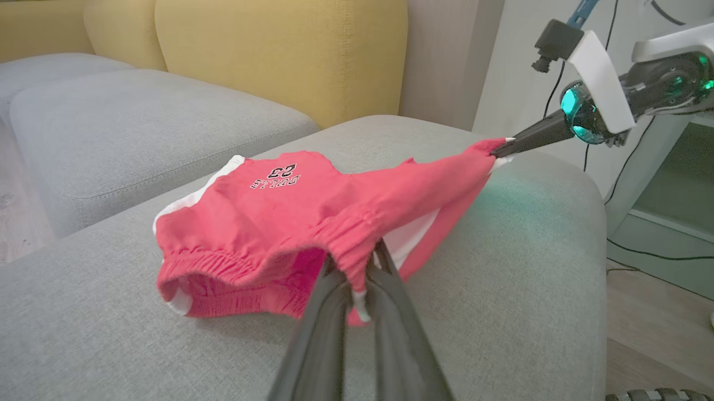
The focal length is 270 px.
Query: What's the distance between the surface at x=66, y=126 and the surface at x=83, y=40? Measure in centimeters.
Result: The distance is about 191.3 centimeters.
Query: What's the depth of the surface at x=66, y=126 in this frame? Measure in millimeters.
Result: Estimated at 583 millimeters.
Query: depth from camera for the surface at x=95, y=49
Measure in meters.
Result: I'd say 1.814 meters.
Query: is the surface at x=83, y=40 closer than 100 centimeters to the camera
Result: no
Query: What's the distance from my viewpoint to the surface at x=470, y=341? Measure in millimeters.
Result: 202 millimeters.
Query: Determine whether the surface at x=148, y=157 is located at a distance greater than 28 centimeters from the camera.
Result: yes
